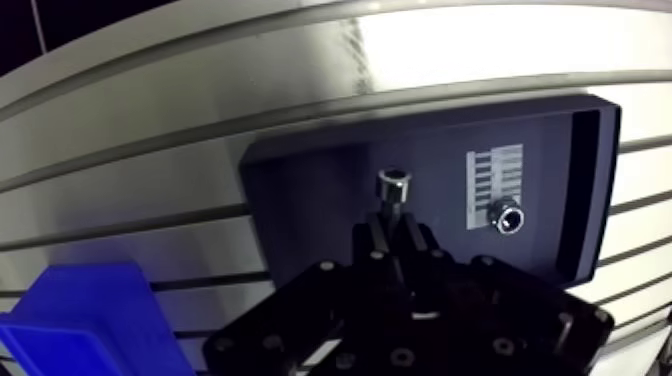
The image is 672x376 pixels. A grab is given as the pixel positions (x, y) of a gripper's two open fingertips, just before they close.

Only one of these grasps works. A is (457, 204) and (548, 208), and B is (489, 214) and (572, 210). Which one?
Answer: A

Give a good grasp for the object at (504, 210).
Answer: [[475, 213], [530, 212]]

